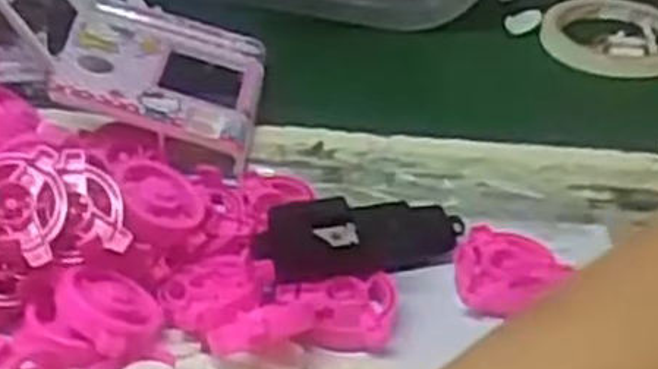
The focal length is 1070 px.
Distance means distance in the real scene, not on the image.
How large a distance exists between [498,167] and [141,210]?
8.06 inches

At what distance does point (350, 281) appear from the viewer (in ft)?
1.661

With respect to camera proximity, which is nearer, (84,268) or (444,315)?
(84,268)

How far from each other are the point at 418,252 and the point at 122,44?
217mm

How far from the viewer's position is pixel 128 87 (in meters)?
0.580

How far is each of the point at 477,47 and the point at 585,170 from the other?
0.597ft

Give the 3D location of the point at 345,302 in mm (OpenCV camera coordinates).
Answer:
(7, 55, 497)

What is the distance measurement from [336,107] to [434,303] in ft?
0.767

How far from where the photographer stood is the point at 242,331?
1.506ft

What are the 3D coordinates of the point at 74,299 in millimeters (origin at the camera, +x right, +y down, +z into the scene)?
(-110, 50, 452)

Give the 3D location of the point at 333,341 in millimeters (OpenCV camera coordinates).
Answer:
(2, 72, 486)

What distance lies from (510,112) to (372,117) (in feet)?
0.307

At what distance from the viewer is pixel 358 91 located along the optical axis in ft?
2.415

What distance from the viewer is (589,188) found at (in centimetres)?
58.4

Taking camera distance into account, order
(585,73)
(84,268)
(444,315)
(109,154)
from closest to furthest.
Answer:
(84,268) → (444,315) → (109,154) → (585,73)

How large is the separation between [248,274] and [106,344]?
0.255ft

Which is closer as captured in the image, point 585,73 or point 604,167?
point 604,167

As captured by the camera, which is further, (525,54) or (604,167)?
(525,54)

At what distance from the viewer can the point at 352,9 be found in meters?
0.776

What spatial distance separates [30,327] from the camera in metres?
0.462

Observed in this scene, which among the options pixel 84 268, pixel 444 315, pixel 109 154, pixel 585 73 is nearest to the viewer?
pixel 84 268

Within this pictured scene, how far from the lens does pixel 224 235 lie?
1.717 ft

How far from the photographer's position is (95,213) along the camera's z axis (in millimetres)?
487
